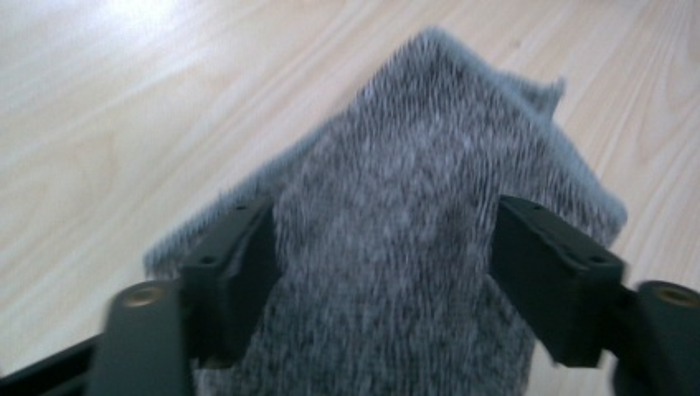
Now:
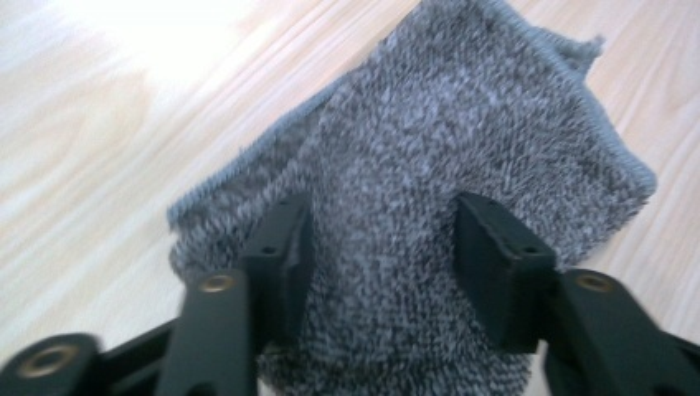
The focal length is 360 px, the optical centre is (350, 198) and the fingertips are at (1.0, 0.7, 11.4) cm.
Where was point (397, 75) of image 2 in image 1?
[375, 124]
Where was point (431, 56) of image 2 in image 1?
[407, 106]
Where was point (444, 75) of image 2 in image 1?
[420, 122]
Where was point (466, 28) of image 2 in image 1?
[438, 77]
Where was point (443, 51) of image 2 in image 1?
[418, 100]
